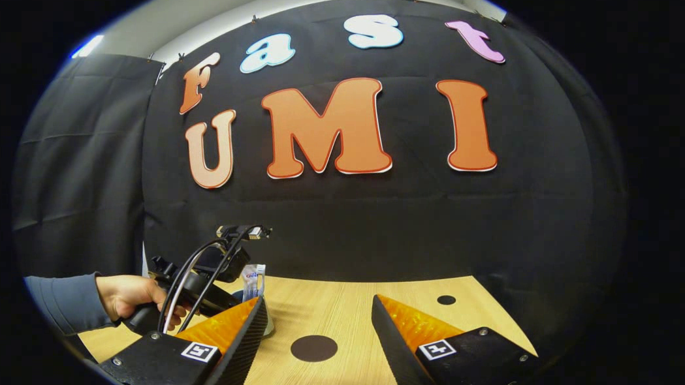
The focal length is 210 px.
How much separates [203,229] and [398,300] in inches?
29.33

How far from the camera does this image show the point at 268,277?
24.69 inches

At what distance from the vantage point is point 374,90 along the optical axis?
1.618 ft

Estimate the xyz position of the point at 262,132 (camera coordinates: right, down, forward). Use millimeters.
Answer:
(-237, -216, 580)

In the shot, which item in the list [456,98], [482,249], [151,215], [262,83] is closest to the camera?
[456,98]

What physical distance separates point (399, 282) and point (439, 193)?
31.8 cm

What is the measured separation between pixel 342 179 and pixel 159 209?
811 mm

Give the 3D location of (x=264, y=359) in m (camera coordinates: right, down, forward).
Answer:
(-0.129, 0.336, 0.234)

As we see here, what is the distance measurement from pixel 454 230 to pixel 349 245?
0.31m

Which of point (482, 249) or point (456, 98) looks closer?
point (456, 98)

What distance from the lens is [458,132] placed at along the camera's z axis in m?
0.46

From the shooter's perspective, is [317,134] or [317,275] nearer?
[317,134]

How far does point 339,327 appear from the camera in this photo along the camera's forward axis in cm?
35.7

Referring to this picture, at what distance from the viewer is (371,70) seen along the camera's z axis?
0.49 meters

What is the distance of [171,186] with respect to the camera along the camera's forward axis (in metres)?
0.66

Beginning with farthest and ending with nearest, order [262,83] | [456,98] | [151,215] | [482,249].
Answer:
[151,215] → [262,83] → [482,249] → [456,98]

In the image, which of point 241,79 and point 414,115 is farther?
point 241,79

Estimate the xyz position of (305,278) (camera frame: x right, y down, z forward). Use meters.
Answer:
(-0.114, 0.319, 0.616)

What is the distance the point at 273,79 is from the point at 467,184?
66.9 cm

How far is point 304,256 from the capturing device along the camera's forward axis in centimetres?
60.7

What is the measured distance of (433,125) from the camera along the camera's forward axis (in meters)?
0.48

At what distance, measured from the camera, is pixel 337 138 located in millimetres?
533

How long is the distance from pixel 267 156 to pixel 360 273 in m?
0.49
